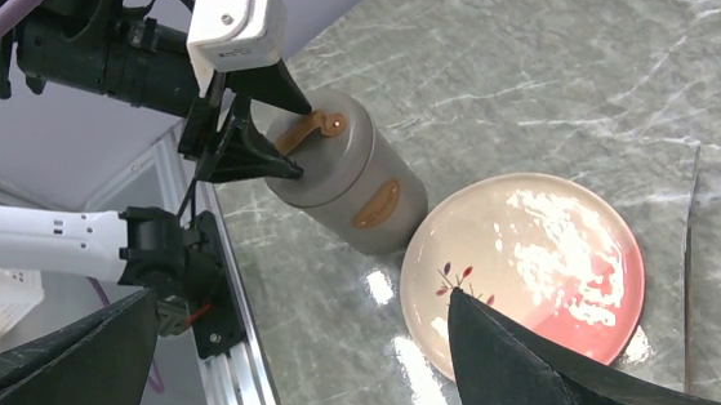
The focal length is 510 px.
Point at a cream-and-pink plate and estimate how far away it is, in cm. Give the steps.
Pixel: (530, 243)
Edges: (401, 284), (641, 260)
Apparent size = √((641 - 401)² + (284 - 260)²) = 241 px
Physical size ≈ 20.8 cm
Distance from the camera = focal length · physical size / apparent size = 510 · 20.8 / 241 = 44.0 cm
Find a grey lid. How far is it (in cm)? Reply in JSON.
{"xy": [332, 161], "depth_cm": 41.7}
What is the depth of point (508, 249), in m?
0.47
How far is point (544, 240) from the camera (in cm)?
45.9
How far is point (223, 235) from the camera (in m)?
0.68
